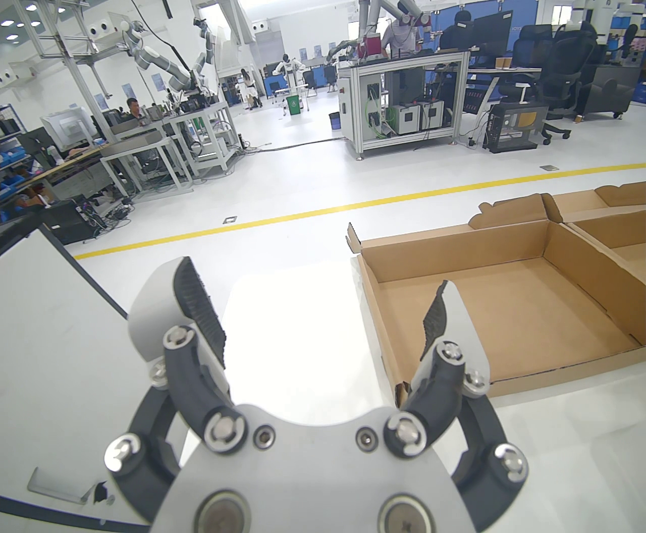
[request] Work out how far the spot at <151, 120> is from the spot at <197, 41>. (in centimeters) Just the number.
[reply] 171
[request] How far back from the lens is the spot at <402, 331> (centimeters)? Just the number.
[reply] 34
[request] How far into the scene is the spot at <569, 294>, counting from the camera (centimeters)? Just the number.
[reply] 32
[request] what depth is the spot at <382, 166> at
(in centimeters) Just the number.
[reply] 259
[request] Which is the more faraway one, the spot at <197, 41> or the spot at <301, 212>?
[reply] spot at <197, 41>
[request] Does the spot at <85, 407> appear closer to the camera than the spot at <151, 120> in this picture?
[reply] Yep
